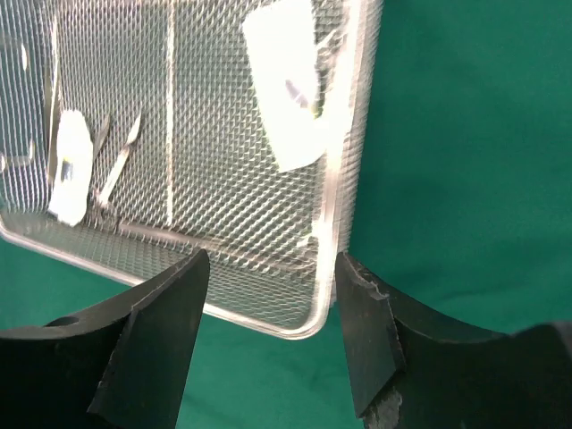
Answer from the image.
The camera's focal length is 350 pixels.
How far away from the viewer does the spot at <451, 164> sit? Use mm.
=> 230 mm or so.
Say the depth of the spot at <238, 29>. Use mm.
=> 269 mm from the camera.
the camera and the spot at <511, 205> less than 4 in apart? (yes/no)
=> no
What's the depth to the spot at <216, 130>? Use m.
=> I'd say 0.30 m.
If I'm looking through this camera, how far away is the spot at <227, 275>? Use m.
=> It's about 0.29 m away.
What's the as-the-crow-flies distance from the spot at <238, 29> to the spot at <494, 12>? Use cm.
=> About 17 cm apart.
